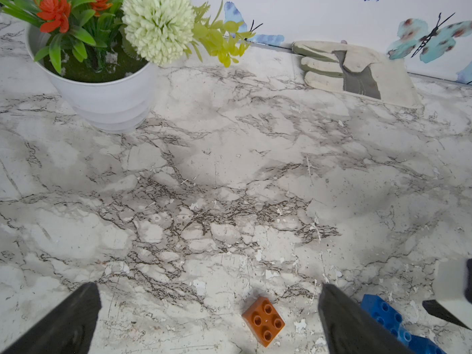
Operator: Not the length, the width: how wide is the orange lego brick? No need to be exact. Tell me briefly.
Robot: That'd be about 3 cm.
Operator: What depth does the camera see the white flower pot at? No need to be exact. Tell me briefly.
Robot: 24 cm from the camera.
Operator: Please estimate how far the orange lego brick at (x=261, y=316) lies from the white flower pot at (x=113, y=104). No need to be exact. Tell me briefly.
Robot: My estimate is 26 cm.
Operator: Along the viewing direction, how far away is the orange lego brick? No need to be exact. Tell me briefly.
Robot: It's roughly 24 cm from the lens.
